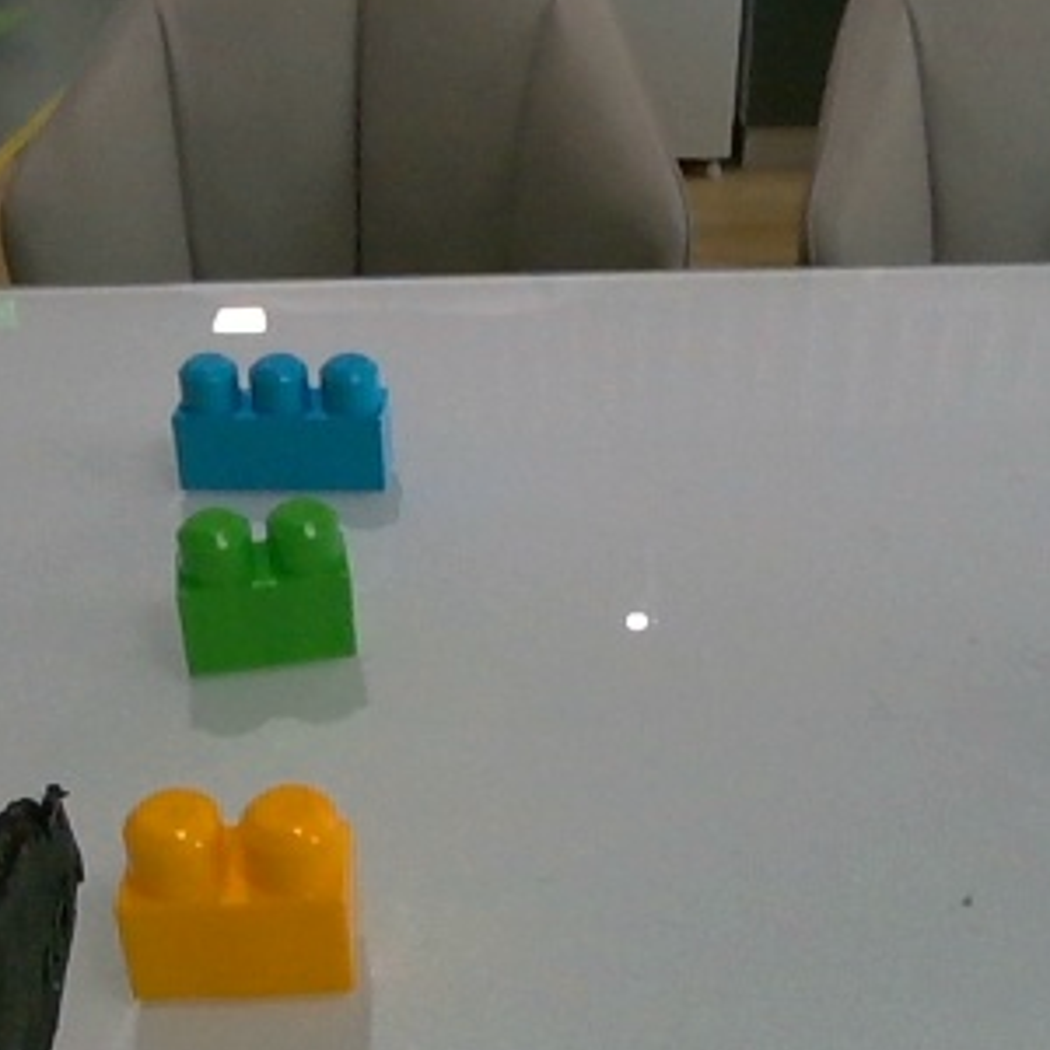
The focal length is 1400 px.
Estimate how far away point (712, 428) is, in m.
0.70
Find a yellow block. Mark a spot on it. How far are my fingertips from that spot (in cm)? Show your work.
Where the fingertips would meet: at (598, 775), depth ≈ 10.2 cm
Yellow block: at (236, 894), depth ≈ 37.7 cm
Ahead = object depth - fingertip depth = 37.7 - 10.2 = 27.5 cm
Right of the fingertips ≈ -7.4 cm
Down from the fingertips ≈ 9.0 cm
Straight-line distance = √(ahead² + right² + down²) = √(27.5² + (-7.4)² + 9.0²) = 29.9 cm
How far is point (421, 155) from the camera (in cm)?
100.6
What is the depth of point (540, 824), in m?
0.46
